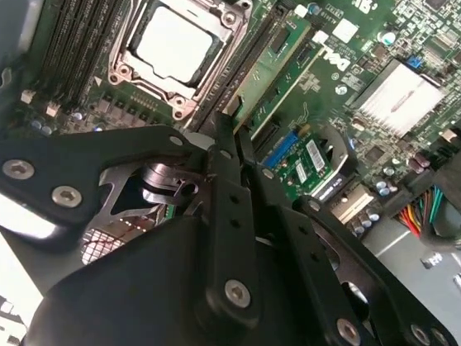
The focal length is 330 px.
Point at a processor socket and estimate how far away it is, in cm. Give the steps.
Pixel: (181, 35)
Endpoints: (129, 11), (224, 67)
Span in pixels = sqrt((224 - 129)^2 + (67 - 11)^2) = 110 px
True span: about 7.5 cm
Depth = focal length * true span / span in pixels = 330 * 7.5 / 110 = 22.5 cm
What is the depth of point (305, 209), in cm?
12.0
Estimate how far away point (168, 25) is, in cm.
21.9
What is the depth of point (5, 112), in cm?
25.6
